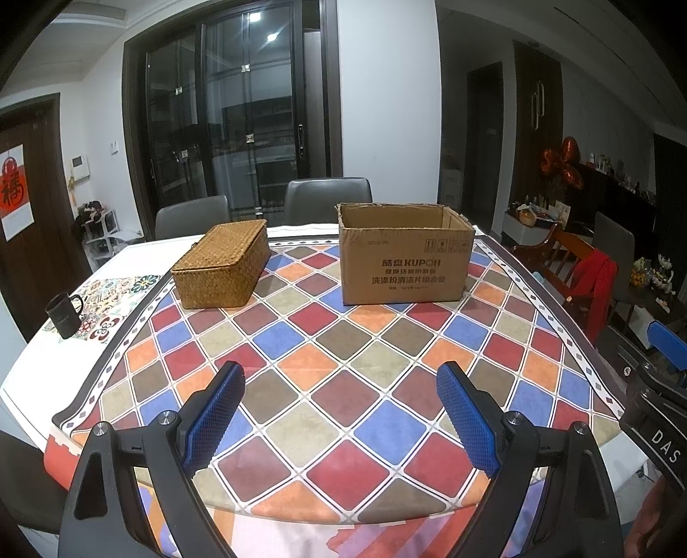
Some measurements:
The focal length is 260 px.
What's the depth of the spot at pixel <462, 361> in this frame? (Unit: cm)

Close to 35.9 cm.

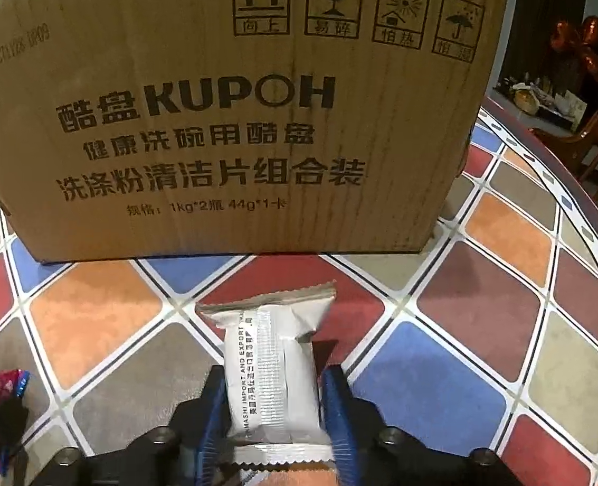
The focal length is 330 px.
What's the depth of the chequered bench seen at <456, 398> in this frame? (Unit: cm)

Close to 11.7 cm.

